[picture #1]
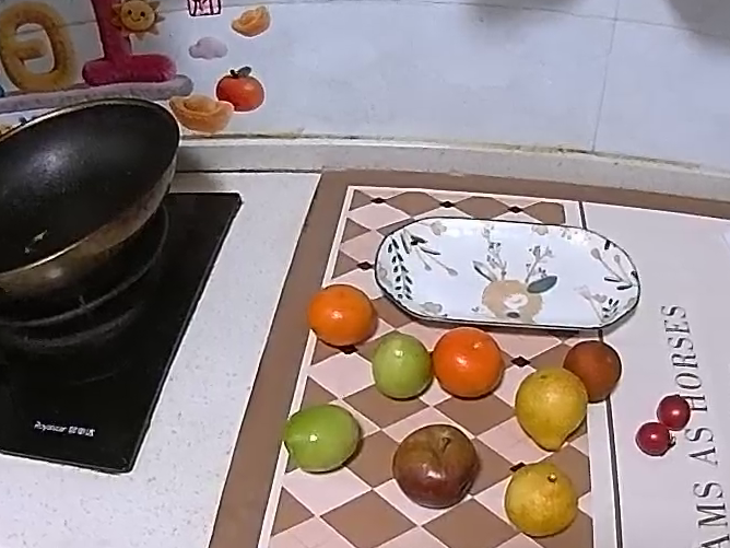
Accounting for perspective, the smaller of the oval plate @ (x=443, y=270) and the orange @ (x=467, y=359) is the orange.
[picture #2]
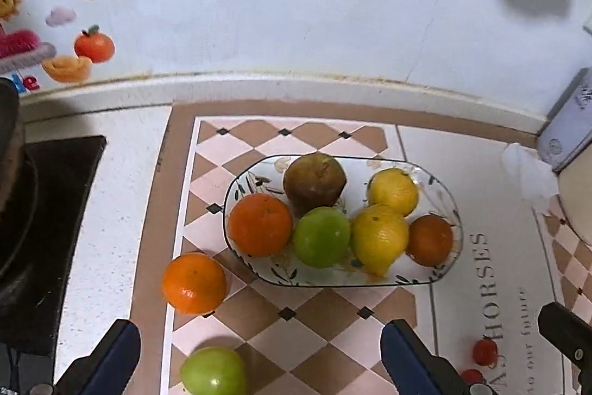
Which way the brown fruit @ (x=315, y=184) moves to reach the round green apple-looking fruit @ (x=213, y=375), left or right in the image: left.
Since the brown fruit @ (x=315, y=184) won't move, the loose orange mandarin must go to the right in the image to meet it.
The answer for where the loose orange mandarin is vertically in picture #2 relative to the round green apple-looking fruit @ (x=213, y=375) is up.
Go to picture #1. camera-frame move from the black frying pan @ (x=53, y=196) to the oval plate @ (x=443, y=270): 18.1 in to the right, 4.0 in down and 0.4 in back
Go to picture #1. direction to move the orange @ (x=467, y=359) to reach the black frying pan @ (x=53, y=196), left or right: left
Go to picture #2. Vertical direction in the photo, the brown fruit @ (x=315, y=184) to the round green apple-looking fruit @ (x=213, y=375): down.
